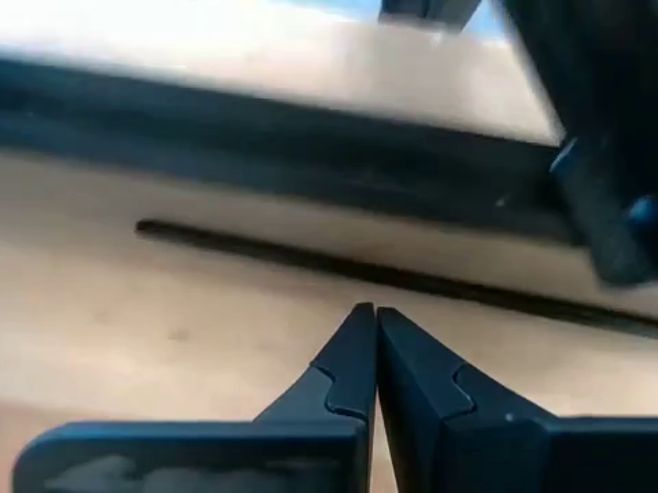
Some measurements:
How far away from the viewer does the thin dark paintbrush at [343, 266] sit?
10.2 centimeters
Of the surface at [628, 82] and the surface at [468, 92], which one is farther from the camera?
the surface at [468, 92]
Depth estimate for the surface at [224, 318], please.
10.6 centimeters
Depth of the surface at [505, 230] from the viewer?
9.1 centimeters
I want to know how far the surface at [262, 370] is from the camera.
10.8 centimeters
The surface at [363, 307] and the surface at [343, 392]: which is further from the camera?
the surface at [363, 307]
